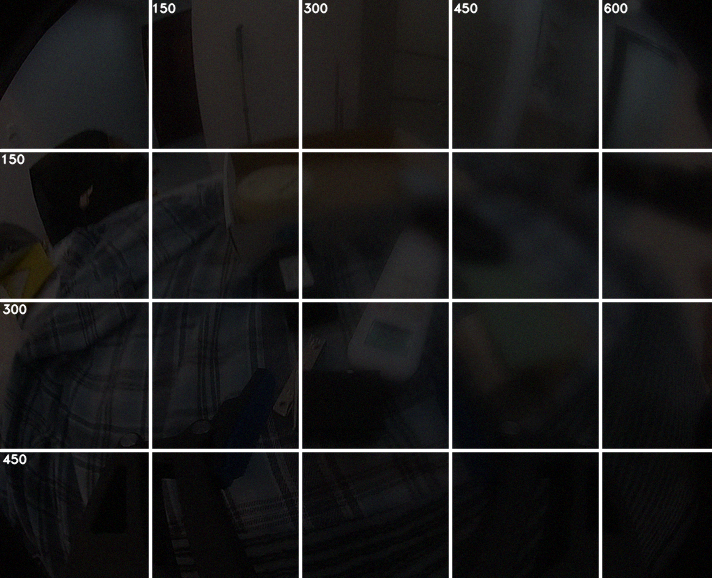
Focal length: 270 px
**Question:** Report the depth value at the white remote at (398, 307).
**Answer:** ~16.8 centimetres

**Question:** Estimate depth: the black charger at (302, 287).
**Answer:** ~17.6 centimetres

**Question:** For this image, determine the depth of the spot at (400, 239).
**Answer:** ~21.8 centimetres

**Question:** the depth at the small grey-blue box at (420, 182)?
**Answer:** ~27.5 centimetres

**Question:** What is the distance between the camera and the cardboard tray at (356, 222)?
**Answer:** ~22.0 centimetres

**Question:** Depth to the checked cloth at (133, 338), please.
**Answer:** ~15.6 centimetres

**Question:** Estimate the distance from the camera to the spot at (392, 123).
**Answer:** ~110.4 centimetres

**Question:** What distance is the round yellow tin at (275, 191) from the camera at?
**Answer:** ~19.5 centimetres

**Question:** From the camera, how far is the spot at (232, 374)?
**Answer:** ~14.7 centimetres

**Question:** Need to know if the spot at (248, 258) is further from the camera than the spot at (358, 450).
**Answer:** Yes

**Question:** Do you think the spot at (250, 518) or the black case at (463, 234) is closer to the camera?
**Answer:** The spot at (250, 518)

